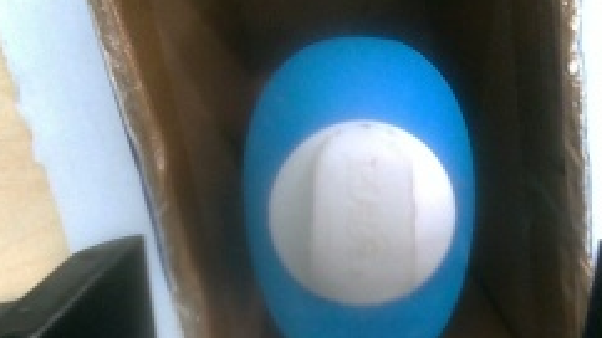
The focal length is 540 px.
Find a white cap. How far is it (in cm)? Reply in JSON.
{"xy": [361, 212], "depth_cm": 8.8}
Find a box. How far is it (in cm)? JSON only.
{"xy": [182, 249], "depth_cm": 13.0}
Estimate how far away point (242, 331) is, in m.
0.165
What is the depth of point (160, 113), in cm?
12.8
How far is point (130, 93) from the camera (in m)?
0.118
